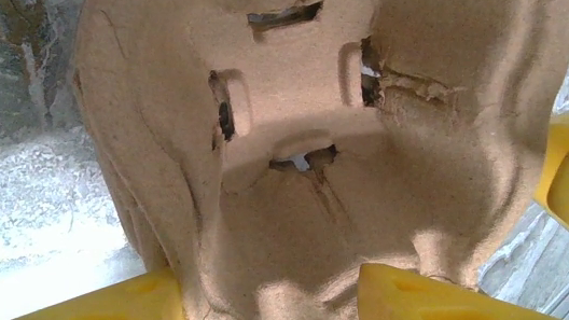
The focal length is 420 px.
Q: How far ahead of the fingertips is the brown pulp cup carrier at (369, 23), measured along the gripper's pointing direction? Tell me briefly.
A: Approximately 65 millimeters.
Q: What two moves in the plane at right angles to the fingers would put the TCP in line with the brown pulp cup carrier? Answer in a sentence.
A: It needs 29 millimeters to the right and 45 millimeters up.
